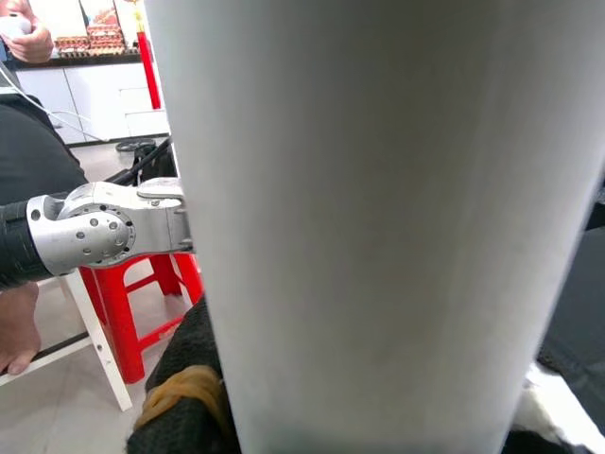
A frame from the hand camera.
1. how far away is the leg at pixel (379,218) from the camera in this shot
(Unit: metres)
0.043m
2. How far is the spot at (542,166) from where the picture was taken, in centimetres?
4.2cm
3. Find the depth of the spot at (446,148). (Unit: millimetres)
40mm
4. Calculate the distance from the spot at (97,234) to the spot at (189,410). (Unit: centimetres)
22.5cm
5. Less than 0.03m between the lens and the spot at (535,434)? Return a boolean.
false
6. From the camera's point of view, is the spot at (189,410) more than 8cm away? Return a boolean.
false
